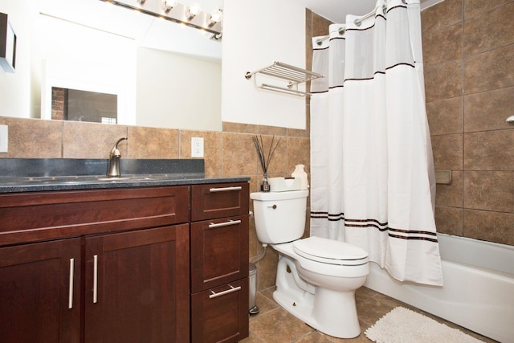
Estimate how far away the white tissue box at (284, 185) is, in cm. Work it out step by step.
Edge pixels: (269, 184), (300, 182)
Real size ≈ 20.8 cm
Size in the image = √((300 − 269)² + (184 − 182)²) = 31 px
Focal length ≈ 260 px
Distance from the camera = focal length × real size ÷ size in the image = 260 × 20.8 ÷ 31 = 174.5 cm
